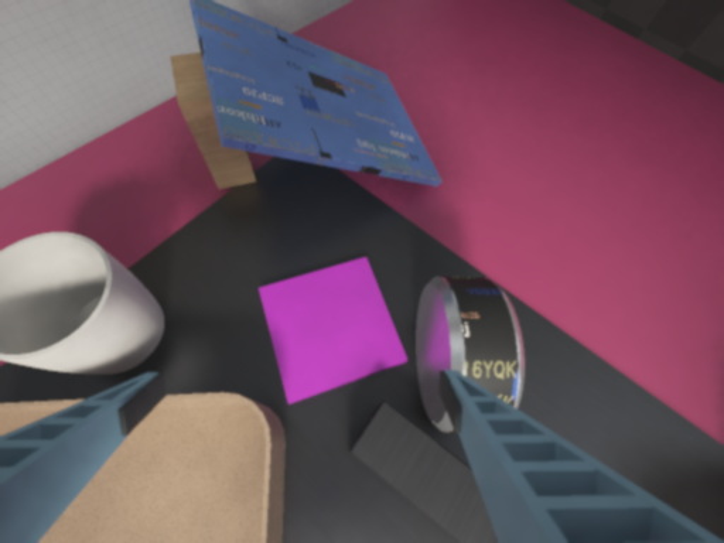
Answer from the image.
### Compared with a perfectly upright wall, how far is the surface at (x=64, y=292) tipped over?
approximately 5 degrees

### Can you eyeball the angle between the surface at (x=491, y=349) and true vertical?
approximately 78 degrees

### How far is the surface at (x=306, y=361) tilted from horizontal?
approximately 0 degrees

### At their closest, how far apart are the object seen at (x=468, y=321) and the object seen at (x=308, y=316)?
approximately 0.6 cm

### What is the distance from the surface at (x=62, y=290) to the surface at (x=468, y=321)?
approximately 24.1 cm

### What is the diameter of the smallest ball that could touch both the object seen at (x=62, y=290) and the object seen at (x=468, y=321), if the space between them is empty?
approximately 16.6 cm

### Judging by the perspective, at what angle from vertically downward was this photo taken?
approximately 25 degrees

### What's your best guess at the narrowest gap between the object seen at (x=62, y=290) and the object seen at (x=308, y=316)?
approximately 6.5 cm

